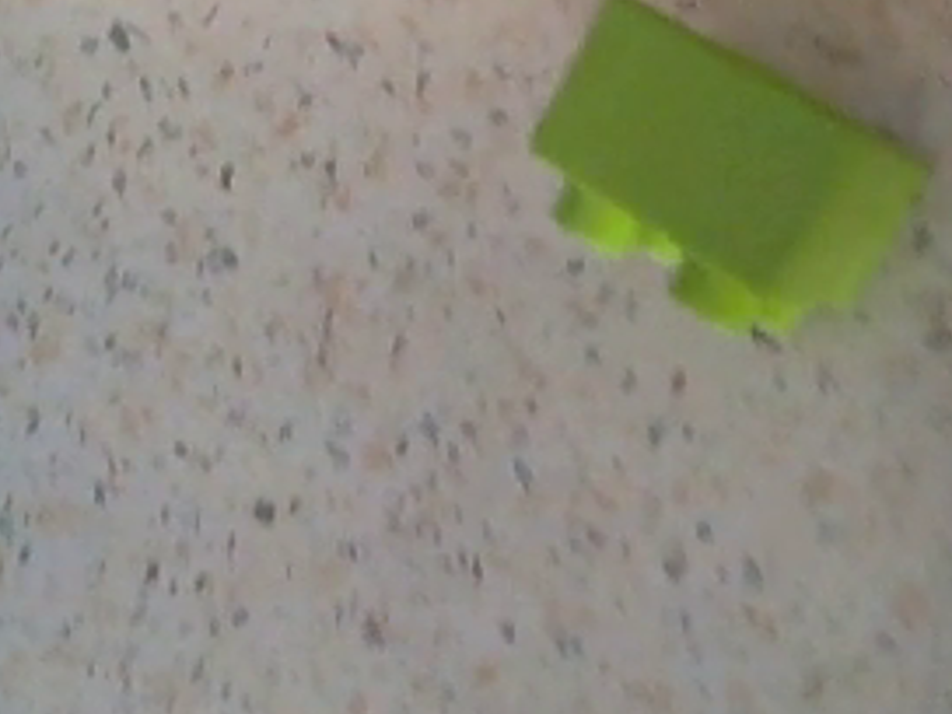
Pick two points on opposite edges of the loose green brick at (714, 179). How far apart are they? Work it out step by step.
True size ≈ 4.1 cm
Opposite edges: (557, 89), (876, 272)
Apparent size = sqrt((876 - 557)^2 + (272 - 89)^2) = 368 px
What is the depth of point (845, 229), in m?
0.14
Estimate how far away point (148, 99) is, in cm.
20.2
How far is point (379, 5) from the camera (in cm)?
18.6
